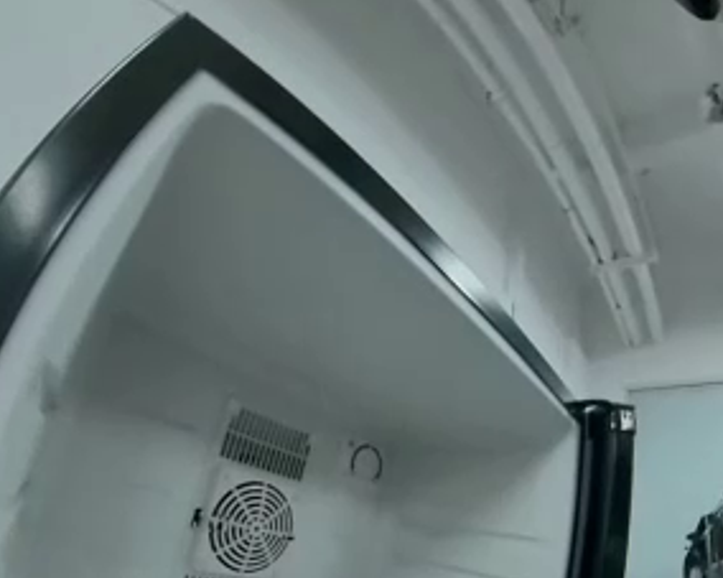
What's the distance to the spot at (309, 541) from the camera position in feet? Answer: about 1.0 feet
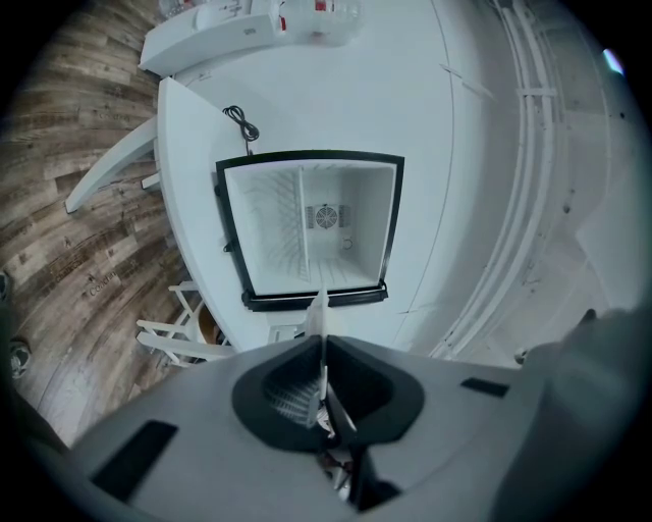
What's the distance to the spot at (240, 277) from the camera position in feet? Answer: about 1.5 feet
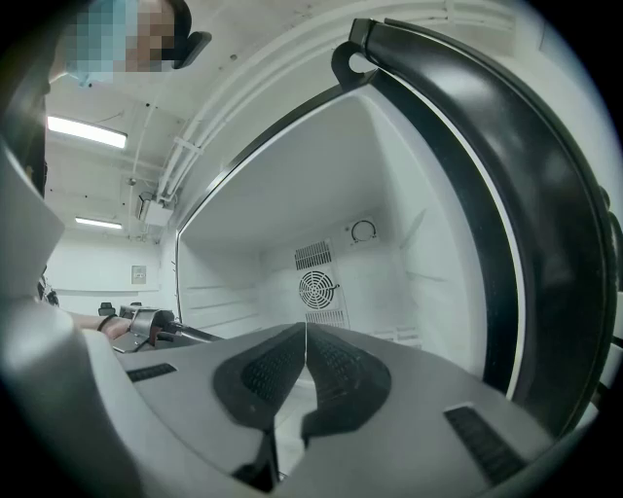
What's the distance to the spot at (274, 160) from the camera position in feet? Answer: about 0.4 feet
